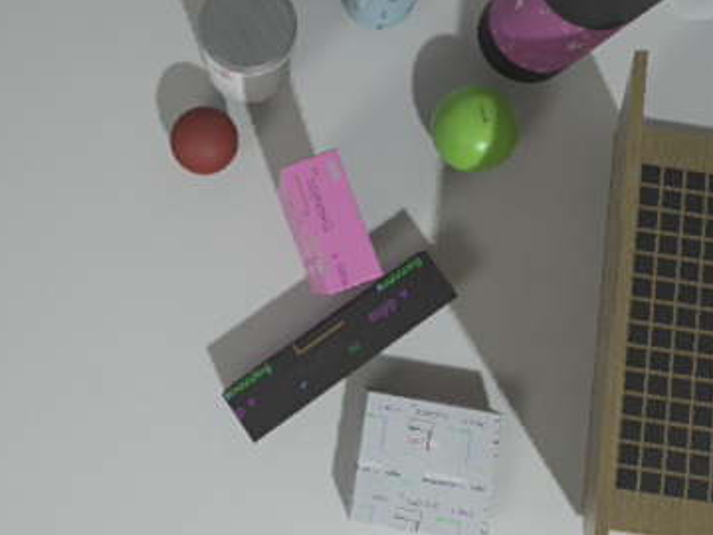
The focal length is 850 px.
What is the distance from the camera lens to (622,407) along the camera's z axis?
0.732m

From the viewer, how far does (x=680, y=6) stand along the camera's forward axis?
74.3 centimetres

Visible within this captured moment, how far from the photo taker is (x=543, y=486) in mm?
736

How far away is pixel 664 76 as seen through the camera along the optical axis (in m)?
0.757

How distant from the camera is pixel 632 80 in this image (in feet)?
1.789

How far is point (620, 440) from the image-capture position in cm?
73.2

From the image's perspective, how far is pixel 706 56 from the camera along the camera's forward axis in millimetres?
761

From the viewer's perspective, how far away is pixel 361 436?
2.255 feet
